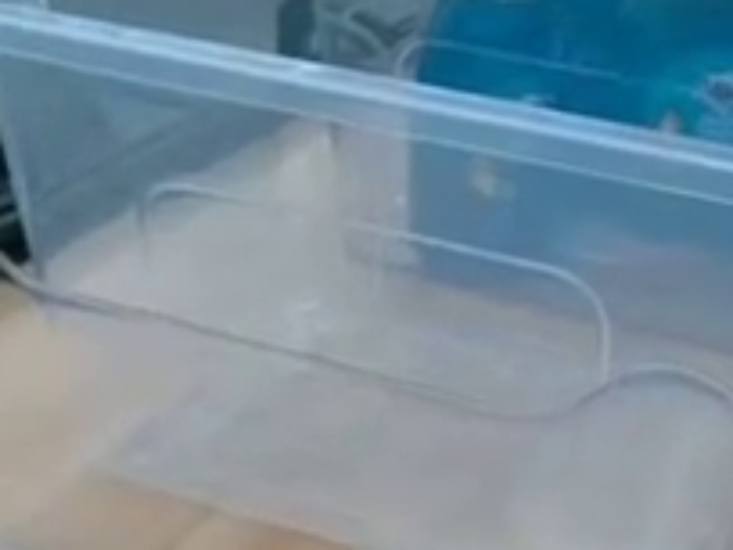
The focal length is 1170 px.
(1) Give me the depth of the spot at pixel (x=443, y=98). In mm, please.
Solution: 264 millimeters.
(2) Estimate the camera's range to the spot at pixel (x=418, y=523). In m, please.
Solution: 0.343 meters.
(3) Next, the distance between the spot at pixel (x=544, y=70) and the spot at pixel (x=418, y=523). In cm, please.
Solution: 18.7 centimeters.
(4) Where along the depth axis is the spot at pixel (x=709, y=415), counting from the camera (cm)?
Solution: 28.0 centimeters.
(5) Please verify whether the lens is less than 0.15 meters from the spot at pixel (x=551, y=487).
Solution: No.
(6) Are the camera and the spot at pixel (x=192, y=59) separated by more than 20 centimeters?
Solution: Yes.
